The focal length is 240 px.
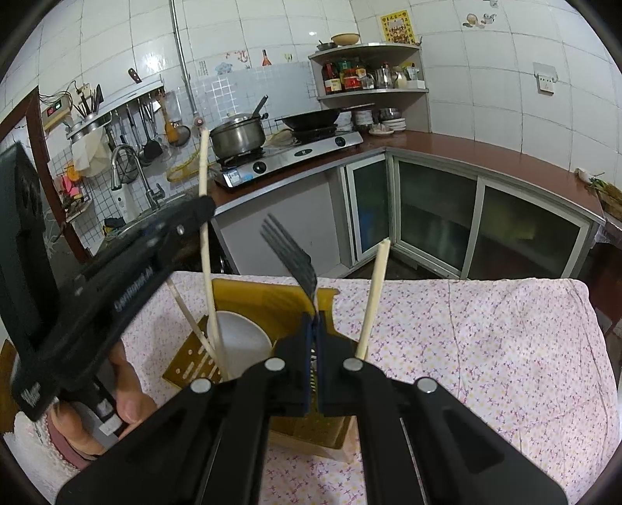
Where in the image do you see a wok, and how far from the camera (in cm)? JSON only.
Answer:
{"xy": [311, 119], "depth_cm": 105.1}

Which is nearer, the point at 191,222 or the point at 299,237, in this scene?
the point at 191,222

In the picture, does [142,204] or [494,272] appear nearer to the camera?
[494,272]

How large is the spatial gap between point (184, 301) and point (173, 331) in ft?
0.260

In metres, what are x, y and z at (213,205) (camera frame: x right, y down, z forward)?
(-0.070, -0.035, 0.158)

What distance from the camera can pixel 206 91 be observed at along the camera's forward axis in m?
1.013

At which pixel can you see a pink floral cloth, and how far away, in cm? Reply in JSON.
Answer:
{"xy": [486, 350], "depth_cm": 22.7}

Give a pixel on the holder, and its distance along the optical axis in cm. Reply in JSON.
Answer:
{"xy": [249, 295], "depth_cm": 17.0}

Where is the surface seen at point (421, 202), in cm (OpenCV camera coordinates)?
(58.1, -27.4, 115.5)

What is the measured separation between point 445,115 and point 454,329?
1.529m

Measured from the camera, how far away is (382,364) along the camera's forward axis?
0.258 metres

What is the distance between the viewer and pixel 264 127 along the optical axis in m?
1.316

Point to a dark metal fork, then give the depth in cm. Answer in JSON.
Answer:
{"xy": [292, 256], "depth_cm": 12.7}

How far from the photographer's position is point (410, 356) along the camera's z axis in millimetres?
258

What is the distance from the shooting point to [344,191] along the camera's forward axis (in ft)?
3.614

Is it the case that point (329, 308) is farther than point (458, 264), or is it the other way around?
point (458, 264)

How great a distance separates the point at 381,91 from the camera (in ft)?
3.806

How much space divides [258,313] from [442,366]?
22.5cm

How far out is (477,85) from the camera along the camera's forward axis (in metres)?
0.870

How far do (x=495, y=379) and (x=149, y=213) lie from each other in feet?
4.577

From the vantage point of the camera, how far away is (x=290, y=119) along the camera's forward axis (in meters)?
1.082

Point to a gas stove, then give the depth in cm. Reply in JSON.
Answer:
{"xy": [296, 155], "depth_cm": 96.6}

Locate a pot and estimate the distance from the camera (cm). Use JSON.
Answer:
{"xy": [237, 136], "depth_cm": 89.6}
